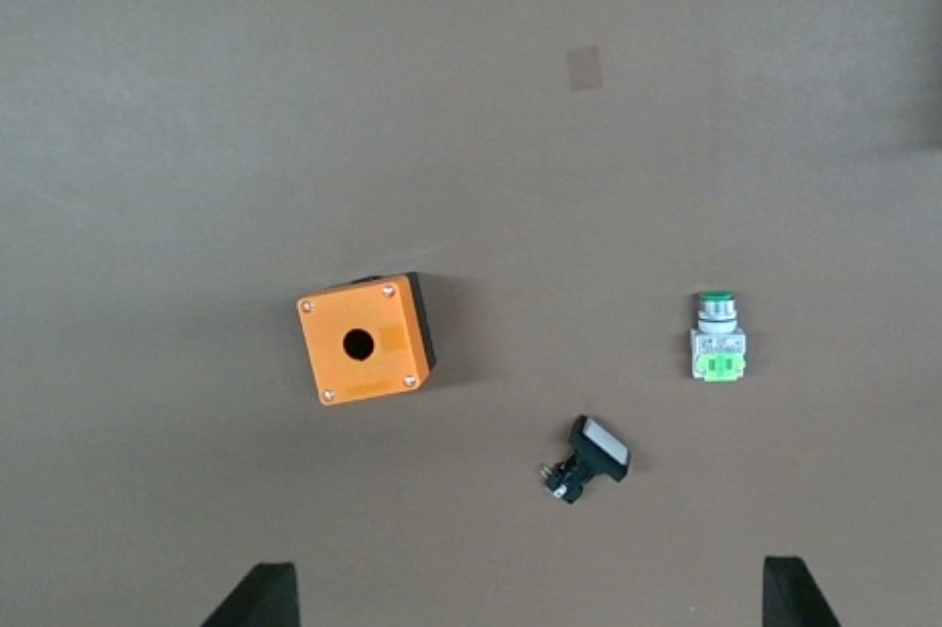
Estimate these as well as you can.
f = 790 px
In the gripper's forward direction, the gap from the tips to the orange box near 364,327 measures 37 cm.
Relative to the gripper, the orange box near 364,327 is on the left.
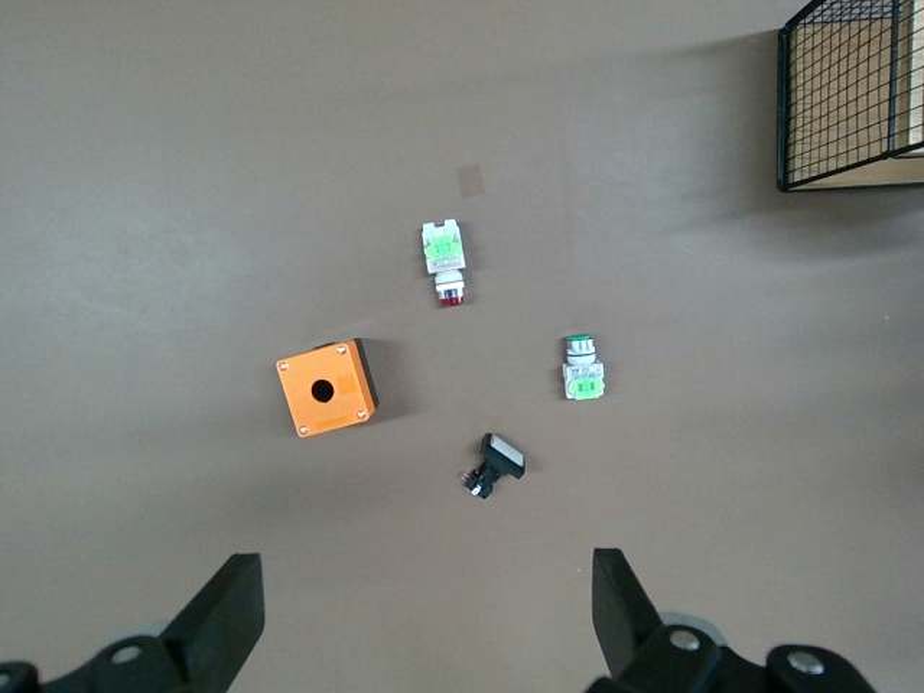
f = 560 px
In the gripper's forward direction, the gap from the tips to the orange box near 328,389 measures 38 cm.
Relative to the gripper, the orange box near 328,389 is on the left.
